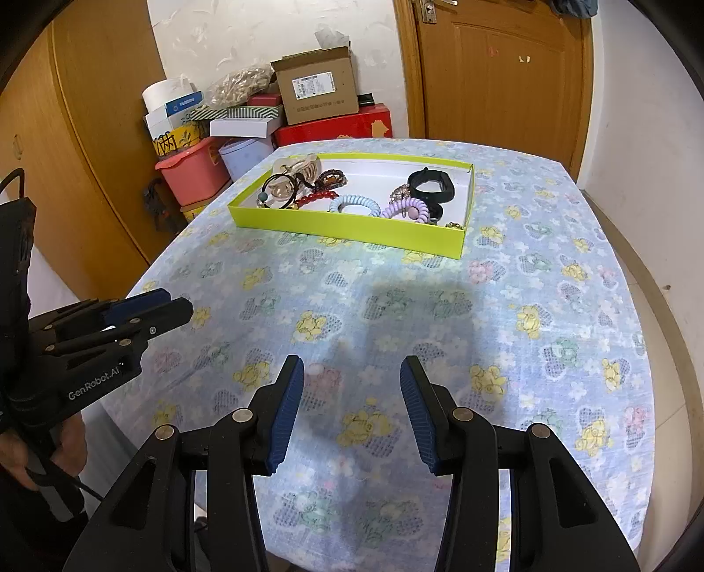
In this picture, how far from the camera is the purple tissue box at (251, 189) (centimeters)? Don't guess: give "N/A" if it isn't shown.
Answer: N/A
Would the surface at (141, 346) be more than 5 cm from the camera in this shot?
Answer: yes
At which pixel can you see a black wristband, and how far away, in centimeters? Don't guess: give "N/A" if it isn't shown.
Answer: (430, 185), 31.5 cm
distance from the surface at (312, 208) to the surface at (287, 319) (centimeters)?
Answer: ~16.2 cm
